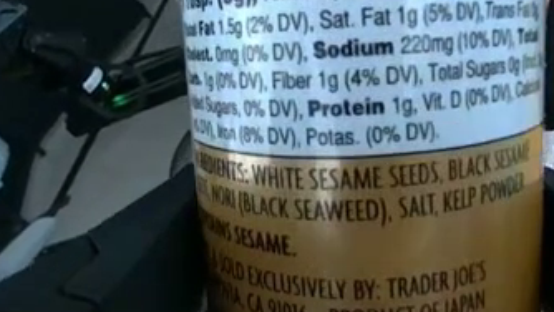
Check which of point column 111, row 258 and point column 27, row 24 is farther from the camera. Use a full sentence. Of point column 111, row 258 and point column 27, row 24, the one farther from the camera is point column 27, row 24.
Looking at this photo, is point column 138, row 143 or point column 75, row 273 farther from where the picture was taken? Use a full sentence. Measured from the camera, the farther of point column 138, row 143 and point column 75, row 273 is point column 138, row 143.
Which of point column 22, row 191 and point column 208, row 251 is at the greater distance from the camera? Use a full sentence. Checking point column 22, row 191 against point column 208, row 251, the farther from the camera turns out to be point column 22, row 191.
More than 0.03 metres between the camera and point column 252, row 281? (yes/no) Yes
What is the direct line distance between point column 75, row 273 and point column 27, row 24? A rough figure will do. Use a full sentence. The vector from point column 75, row 273 to point column 27, row 24 has a length of 0.58 metres.
In three-dimensional space, how far apart are point column 22, row 191 and point column 252, row 281? A rough figure will do. Use a full sentence. From point column 22, row 191 to point column 252, row 281 it is 2.67 metres.
Checking: how far is point column 138, row 143 from point column 208, row 251? A rough figure will do. Use a full sentence. From point column 138, row 143 to point column 208, row 251 it is 2.44 metres.
